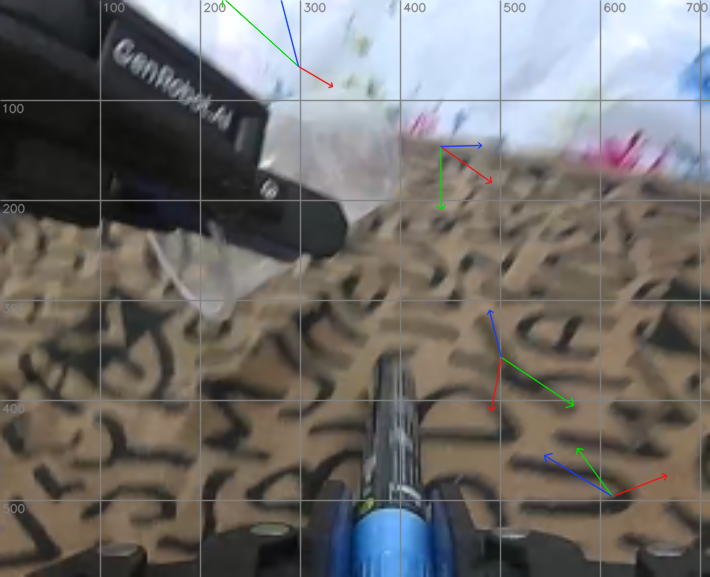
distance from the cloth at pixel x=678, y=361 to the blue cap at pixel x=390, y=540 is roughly 17 cm
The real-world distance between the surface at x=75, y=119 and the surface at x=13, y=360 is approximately 20 cm.
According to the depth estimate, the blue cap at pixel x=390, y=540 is 11 cm from the camera.
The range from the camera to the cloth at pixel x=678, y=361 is 24 cm.
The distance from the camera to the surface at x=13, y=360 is 28 cm.
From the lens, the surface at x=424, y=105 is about 47 cm away.
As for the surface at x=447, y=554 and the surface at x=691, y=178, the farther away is the surface at x=691, y=178.
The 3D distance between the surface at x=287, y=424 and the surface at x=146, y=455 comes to 5 cm.
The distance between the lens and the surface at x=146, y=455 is 23 cm.
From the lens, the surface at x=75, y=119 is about 12 cm away.
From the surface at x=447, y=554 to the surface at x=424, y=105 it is 41 cm.
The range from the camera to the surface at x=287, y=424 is 24 cm.
